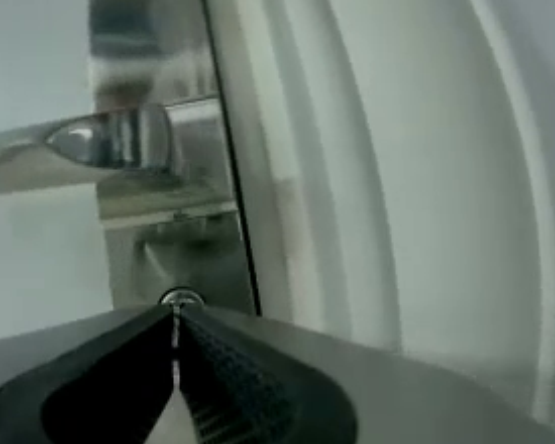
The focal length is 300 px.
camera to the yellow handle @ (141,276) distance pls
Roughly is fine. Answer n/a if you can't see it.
n/a

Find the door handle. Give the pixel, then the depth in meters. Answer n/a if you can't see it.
(3,158), 0.07 m

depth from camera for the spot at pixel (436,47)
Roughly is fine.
0.12 m

